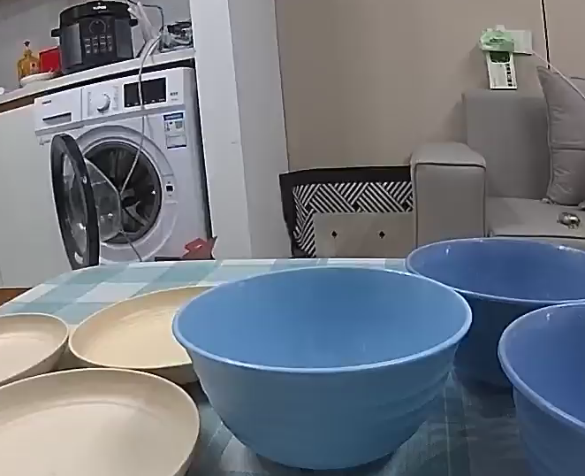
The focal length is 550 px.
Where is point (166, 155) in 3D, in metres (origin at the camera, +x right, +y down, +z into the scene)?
(-0.393, -0.271, 1.687)

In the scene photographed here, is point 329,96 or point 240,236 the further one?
point 329,96

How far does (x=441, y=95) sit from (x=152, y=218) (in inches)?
45.60

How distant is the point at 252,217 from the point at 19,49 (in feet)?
5.49

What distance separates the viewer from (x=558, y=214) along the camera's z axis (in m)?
1.39

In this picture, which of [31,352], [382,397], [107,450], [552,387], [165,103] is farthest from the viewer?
[165,103]

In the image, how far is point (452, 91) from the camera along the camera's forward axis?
1967mm

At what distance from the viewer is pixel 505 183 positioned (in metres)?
1.85

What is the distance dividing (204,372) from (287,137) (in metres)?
1.98

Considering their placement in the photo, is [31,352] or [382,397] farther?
[31,352]

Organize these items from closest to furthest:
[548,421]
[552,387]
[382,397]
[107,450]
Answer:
[548,421] → [382,397] → [552,387] → [107,450]

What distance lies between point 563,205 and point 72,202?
1.64 meters

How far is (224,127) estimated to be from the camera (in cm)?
166.7

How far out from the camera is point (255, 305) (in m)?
0.37

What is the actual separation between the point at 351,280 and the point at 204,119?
4.568 ft

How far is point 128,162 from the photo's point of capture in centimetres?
172.3

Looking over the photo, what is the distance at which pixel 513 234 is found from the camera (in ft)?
4.22

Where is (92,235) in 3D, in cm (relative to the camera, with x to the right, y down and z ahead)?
(-56.3, -2.0, 146.8)

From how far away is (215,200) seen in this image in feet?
5.67

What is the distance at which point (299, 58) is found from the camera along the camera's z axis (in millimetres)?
2092

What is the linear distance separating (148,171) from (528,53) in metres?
1.44

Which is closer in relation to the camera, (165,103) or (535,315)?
(535,315)

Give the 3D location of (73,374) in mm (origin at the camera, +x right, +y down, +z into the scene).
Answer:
(-163, 98, 372)
